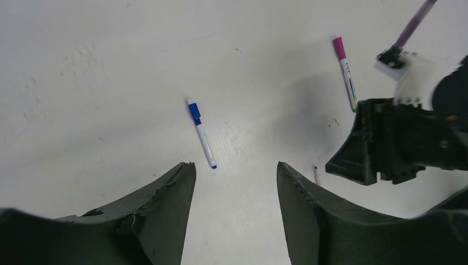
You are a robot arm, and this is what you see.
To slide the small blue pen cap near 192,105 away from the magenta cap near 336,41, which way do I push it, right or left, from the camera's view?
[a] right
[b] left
[b] left
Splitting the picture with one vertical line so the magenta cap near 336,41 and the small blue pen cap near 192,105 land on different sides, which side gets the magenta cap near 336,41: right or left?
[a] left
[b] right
[b] right
